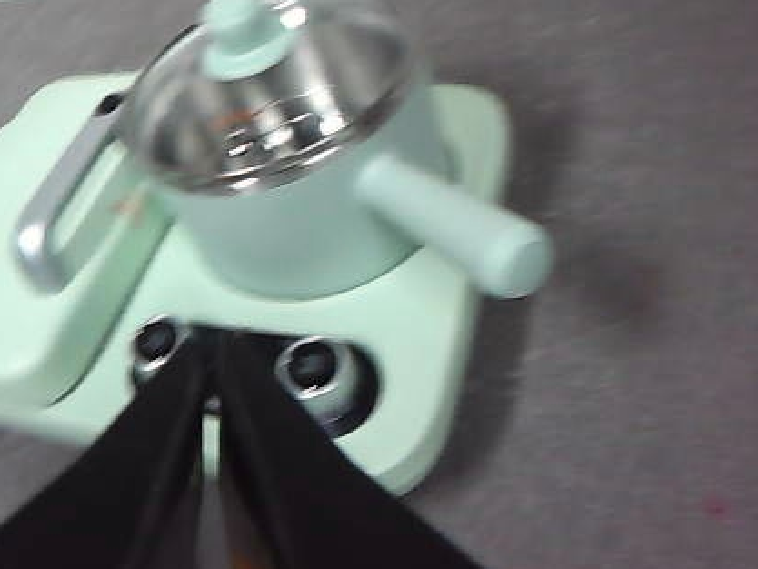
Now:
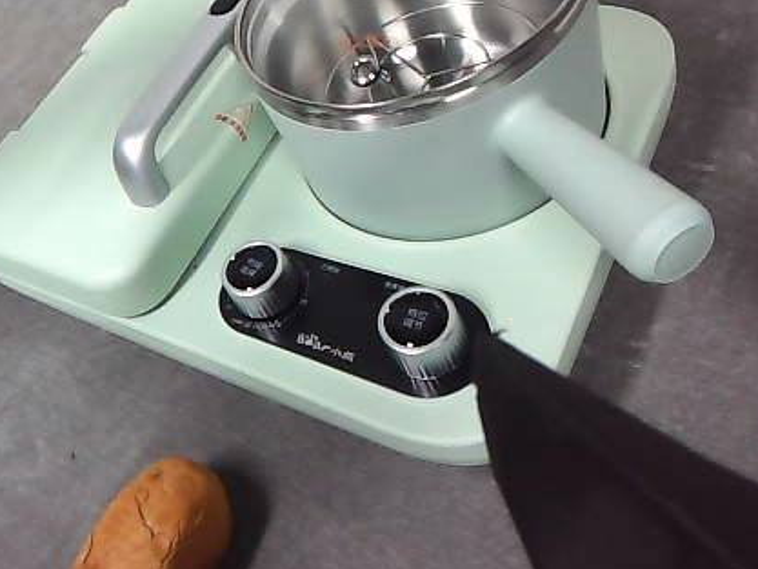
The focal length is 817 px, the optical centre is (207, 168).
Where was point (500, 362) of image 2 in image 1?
on the gripper
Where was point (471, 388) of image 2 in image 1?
[375, 418]
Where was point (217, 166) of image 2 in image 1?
[115, 253]
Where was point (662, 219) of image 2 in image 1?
[505, 235]
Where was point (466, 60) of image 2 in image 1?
[329, 133]
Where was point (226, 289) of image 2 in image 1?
[133, 367]
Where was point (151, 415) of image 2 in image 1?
hidden
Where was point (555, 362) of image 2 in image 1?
[439, 390]
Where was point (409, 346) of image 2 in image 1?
[311, 389]
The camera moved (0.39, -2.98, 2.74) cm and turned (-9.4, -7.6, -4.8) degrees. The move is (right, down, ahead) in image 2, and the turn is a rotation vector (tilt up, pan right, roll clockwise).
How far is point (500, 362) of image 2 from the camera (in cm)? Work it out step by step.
Match in image 1: it moves with the camera, so can't triangulate
Estimated depth ≈ 11.2 cm
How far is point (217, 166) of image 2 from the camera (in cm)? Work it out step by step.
Match in image 1: (115, 253)
Lens distortion: small
Corrected for the turn = (115, 253) rotated by (9.4, 7.6, 4.8) degrees = (223, 115)
Shift in y = 115 - 166 = -51 px
Pixels from centre = 115 - 168 = -53 px
Depth = (focal length * move down - pixels from centre * move ahead) / shift = (817 * (-2.98) - (-53) * 2.74) / (-51) = (-2434.66 - (-145.22)) / (-51) = -2289.44 / (-51) = 44.9 cm
